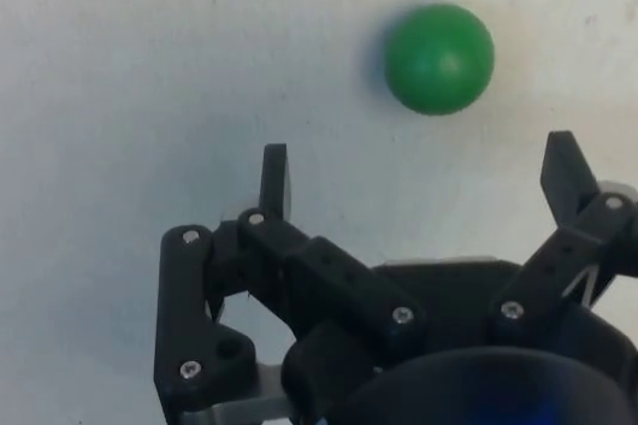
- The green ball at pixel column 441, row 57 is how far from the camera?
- 27.7 cm
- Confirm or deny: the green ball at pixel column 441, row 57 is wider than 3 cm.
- Yes
